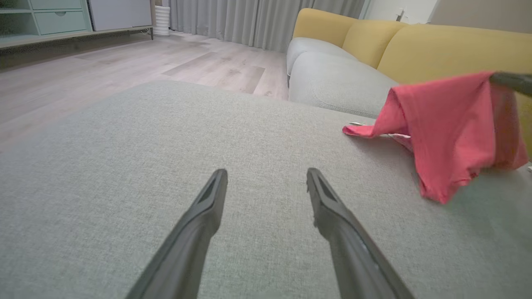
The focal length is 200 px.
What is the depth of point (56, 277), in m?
0.137
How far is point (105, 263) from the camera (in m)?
0.148
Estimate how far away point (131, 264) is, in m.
0.151
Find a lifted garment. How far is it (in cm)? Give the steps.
Position in the image: (449, 125)
Edge pixels: (415, 84), (464, 185)
Size in pixels = sqrt((464 - 415)^2 + (185 - 84)^2) = 112 px
True size: about 13.5 cm
Distance = focal length * true size / size in pixels = 200 * 13.5 / 112 = 24.1 cm
